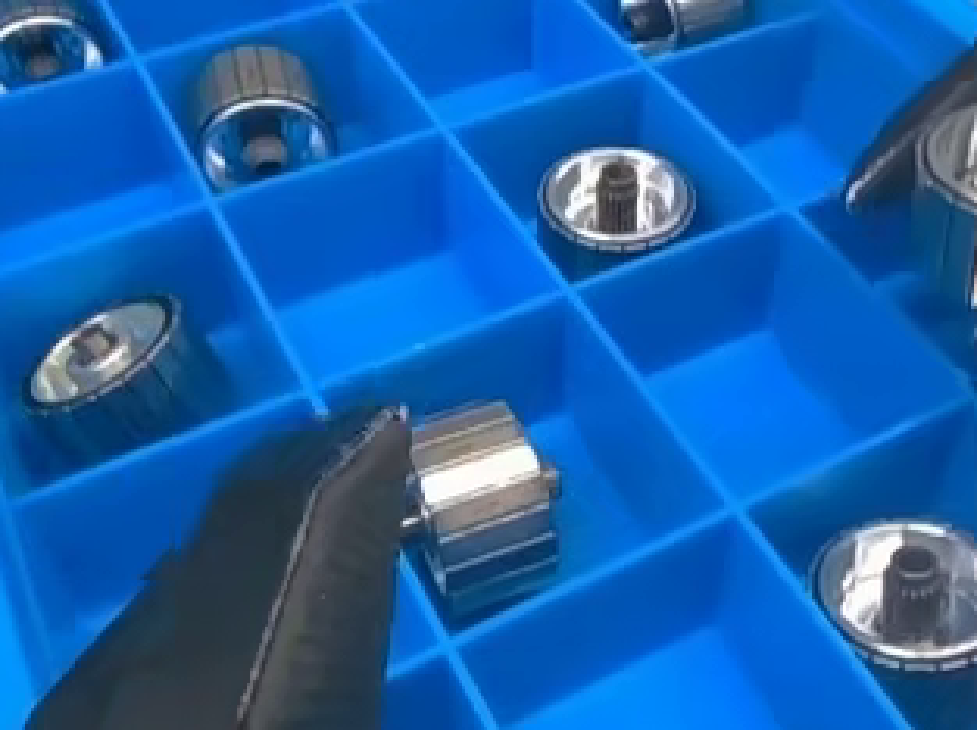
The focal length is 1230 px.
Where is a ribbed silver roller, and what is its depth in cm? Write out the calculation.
Location: (257, 110)
Opposite edges: (196, 127), (316, 93)
Apparent size = sqrt((316 - 196)^2 + (127 - 93)^2) = 125 px
Physical size ≈ 2.8 cm
Distance from the camera = focal length * physical size / apparent size = 1230 * 2.8 / 125 = 27.6 cm
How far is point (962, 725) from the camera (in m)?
0.199
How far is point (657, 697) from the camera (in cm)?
20.8
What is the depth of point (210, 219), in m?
0.246
